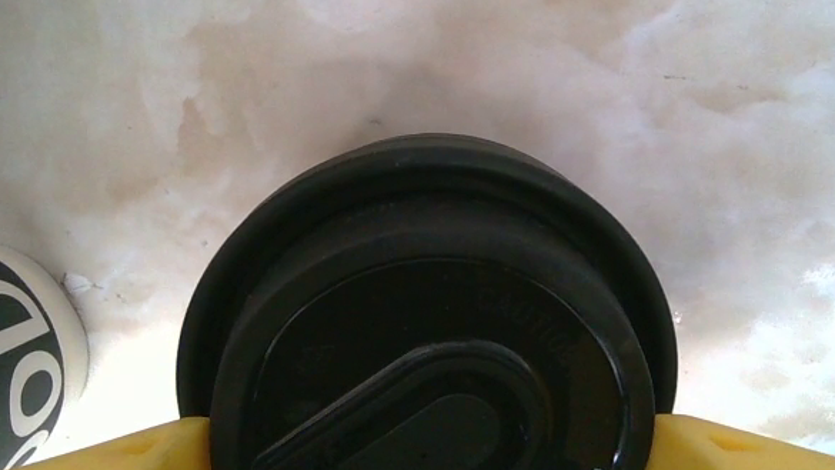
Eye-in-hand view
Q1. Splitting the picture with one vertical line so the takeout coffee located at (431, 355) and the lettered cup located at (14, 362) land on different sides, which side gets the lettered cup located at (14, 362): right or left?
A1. left

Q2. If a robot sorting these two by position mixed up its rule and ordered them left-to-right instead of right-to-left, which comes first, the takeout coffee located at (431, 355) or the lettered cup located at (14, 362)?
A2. the lettered cup

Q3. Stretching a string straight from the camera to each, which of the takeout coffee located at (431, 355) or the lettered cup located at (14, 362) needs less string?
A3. the takeout coffee

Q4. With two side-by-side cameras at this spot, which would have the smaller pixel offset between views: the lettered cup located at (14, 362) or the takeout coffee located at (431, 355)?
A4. the lettered cup

